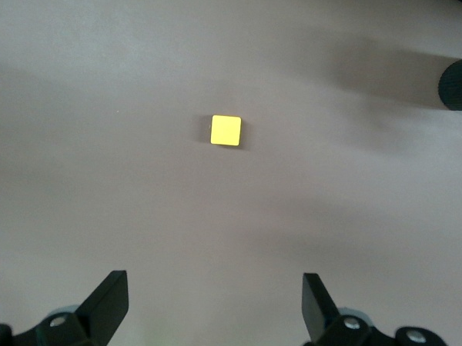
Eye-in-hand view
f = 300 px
Tool tip up/down in camera frame to the yellow block = Up
the yellow block approach depth from the gripper tips = 372 mm
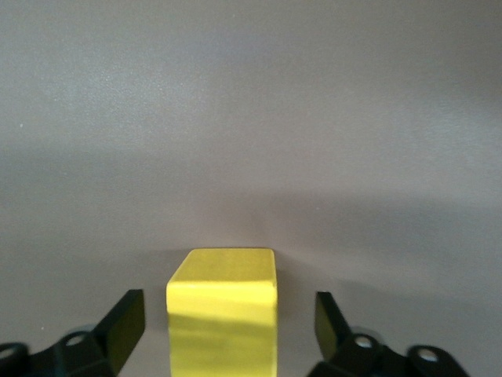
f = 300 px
Tool tip up/down in camera frame to the yellow block = Up
